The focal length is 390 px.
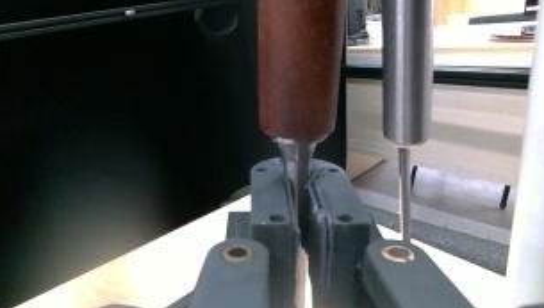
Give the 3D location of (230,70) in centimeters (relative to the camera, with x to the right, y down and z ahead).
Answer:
(-17.4, -35.1, 163.4)

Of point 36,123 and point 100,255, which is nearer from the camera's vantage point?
point 36,123

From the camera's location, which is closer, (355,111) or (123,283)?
(123,283)

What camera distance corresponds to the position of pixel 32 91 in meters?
1.156

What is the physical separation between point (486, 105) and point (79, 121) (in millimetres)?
1385

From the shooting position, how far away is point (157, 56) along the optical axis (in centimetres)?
140.6

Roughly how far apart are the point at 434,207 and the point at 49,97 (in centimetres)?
158.9

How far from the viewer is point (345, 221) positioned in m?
0.083

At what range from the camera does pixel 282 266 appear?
8.1 centimetres

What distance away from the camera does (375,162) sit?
216.8 cm

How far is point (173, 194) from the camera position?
1.555 m

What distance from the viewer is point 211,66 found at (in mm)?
1571

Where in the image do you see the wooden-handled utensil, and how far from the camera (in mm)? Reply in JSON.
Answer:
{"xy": [302, 52], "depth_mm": 85}

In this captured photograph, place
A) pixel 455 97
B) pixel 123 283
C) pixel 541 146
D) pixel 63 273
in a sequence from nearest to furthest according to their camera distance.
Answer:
pixel 541 146 → pixel 123 283 → pixel 63 273 → pixel 455 97

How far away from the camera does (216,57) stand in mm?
1579

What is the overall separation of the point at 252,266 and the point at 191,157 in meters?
1.549

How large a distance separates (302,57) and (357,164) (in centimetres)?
203.5

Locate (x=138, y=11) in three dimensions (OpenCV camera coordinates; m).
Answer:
(-0.447, -0.476, 1.290)
